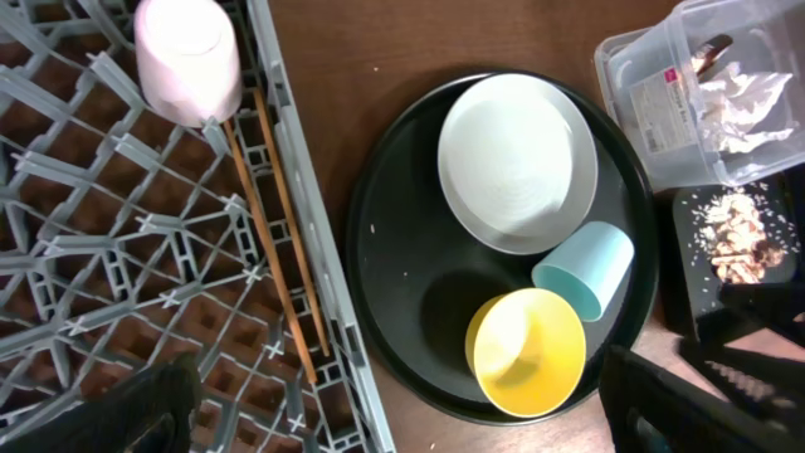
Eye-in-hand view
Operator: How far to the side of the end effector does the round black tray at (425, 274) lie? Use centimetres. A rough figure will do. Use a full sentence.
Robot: Lining my fingers up with the round black tray at (425, 274) takes a sideways move of 2 cm to the right.
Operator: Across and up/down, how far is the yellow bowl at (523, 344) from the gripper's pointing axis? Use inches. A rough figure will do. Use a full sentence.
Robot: Move the gripper 5 in to the right and 9 in down.
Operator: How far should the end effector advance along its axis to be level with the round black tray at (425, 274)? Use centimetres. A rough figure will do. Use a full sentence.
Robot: For the fingertips to be even with the round black tray at (425, 274), the arm must advance 27 cm.
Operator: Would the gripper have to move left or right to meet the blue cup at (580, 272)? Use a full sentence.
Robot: The lateral correction needed for the blue cup at (580, 272) is to the right.
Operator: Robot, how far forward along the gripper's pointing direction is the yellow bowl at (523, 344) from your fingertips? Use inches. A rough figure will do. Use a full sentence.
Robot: In the pointing direction, the distance still to close between the jaws and the yellow bowl at (523, 344) is 10 in.
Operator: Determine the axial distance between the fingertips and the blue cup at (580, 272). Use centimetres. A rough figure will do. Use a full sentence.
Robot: The fingertips would draw level with the blue cup at (580, 272) after a forward move of 25 cm.
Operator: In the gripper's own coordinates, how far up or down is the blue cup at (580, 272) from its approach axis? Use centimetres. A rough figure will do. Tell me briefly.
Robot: Move the gripper 13 cm down.
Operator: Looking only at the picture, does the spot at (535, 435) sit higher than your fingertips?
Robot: No.
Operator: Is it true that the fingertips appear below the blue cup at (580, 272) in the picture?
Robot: Yes.
